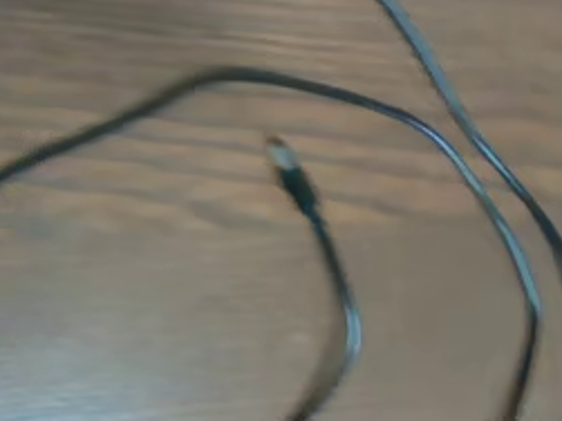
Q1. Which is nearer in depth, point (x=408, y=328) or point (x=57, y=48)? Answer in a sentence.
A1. Pretty sure it's point (x=57, y=48).

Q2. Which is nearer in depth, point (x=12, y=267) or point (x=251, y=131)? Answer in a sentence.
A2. Pretty sure it's point (x=12, y=267).

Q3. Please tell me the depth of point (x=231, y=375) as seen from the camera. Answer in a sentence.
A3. I'd estimate 329 mm.

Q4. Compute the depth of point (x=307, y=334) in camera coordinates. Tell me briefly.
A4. Looks like 346 mm.

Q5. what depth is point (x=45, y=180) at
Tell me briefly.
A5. 302 mm, roughly.

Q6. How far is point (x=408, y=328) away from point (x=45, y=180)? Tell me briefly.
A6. About 189 mm, straight-line.

